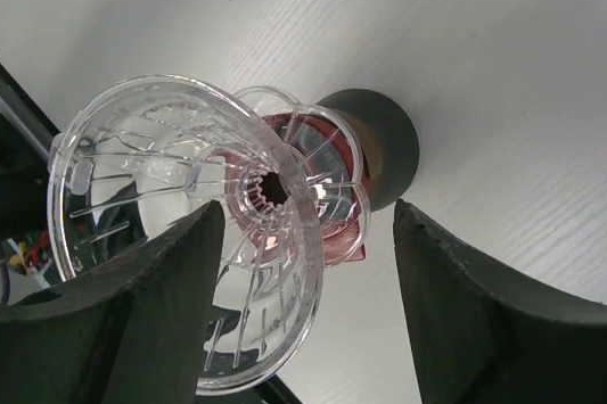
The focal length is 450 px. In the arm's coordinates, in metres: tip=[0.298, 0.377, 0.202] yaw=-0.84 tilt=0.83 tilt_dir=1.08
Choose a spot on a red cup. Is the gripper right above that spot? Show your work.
Red cup: pixel (337, 181)
Spot straight below the gripper: (351, 184)
Offset right in the picture ≈ -0.006 m
Offset up in the picture ≈ 0.001 m
Picture right, in the arm's axes = (cos(yaw), sin(yaw)) = (cos(-0.84), sin(-0.84)) = (0.667, -0.745)
Picture up, in the arm's axes = (-sin(yaw), cos(yaw)) = (0.745, 0.667)
Move = offset right × picture right + offset up × picture up = -0.006 × (0.667, -0.745) + 0.001 × (0.745, 0.667) = (-0.003, 0.005) m
Goal = tip + move = (0.298, 0.377) + (-0.003, 0.005) = (0.295, 0.382) m
Distance to move = √((-0.003)² + 0.005²) = 0.006 m
Lined up (within 0.02 m)? 0.006 < 0.02, so yes
